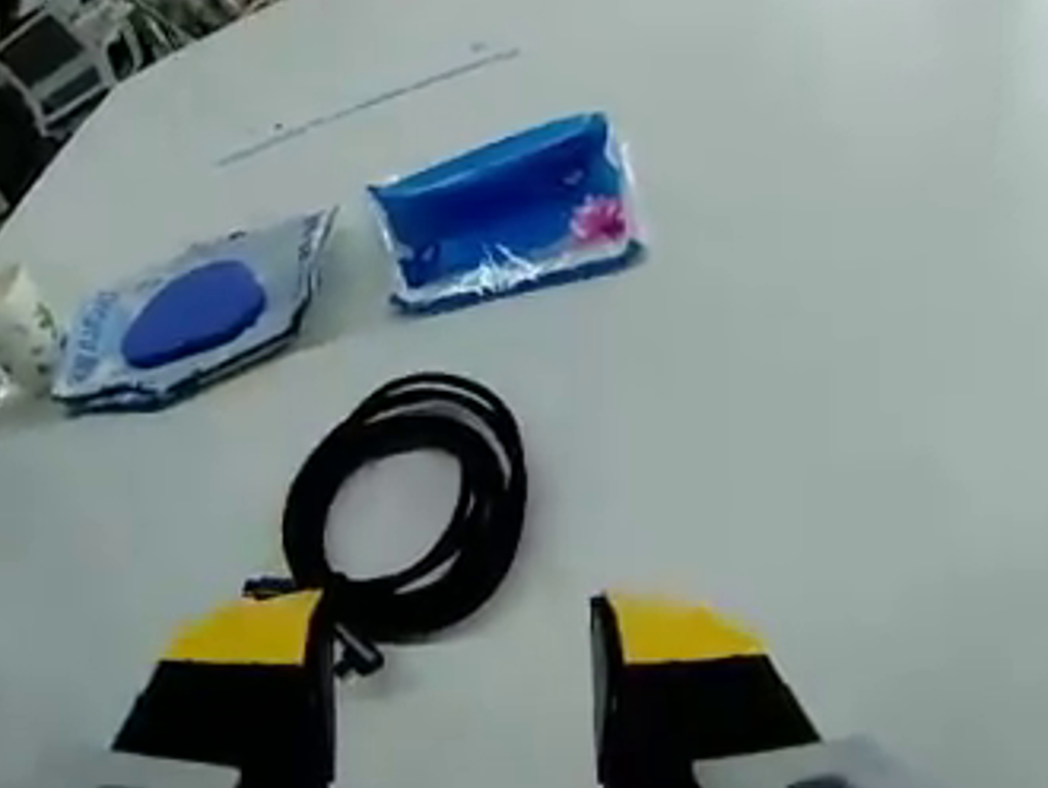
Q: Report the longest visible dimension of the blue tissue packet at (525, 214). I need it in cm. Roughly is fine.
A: Around 13 cm
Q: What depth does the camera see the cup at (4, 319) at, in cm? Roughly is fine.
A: Around 38 cm
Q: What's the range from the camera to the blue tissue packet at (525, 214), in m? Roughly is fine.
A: Around 0.35 m
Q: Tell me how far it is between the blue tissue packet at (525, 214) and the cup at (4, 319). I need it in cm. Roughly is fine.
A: Around 35 cm
